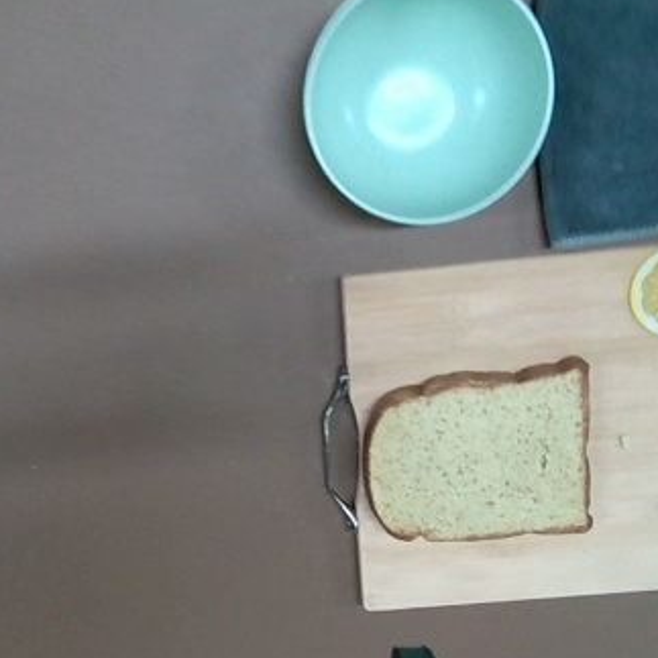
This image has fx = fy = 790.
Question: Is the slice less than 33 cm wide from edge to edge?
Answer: yes

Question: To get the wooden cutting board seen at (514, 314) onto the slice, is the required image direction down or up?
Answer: down

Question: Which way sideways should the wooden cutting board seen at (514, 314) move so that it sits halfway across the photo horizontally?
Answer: left

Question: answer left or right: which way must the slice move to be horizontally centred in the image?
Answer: left

